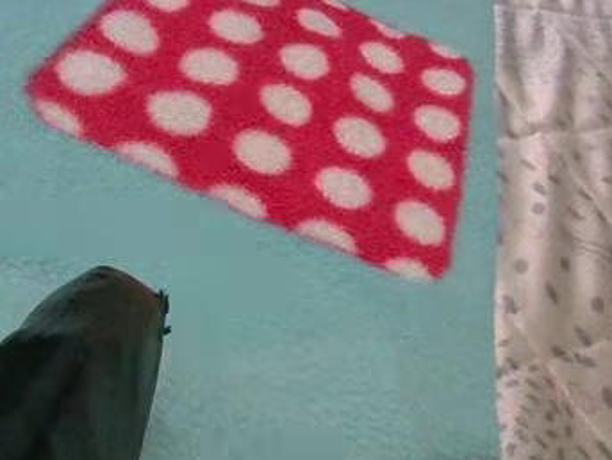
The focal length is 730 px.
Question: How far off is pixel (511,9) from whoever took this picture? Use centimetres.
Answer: 39.0

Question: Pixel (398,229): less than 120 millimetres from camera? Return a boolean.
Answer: false

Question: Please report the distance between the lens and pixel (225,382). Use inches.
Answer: 6.3

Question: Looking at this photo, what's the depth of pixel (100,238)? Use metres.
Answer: 0.179

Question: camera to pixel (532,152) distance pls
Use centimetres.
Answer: 29.9

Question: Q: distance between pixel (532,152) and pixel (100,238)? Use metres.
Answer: 0.190

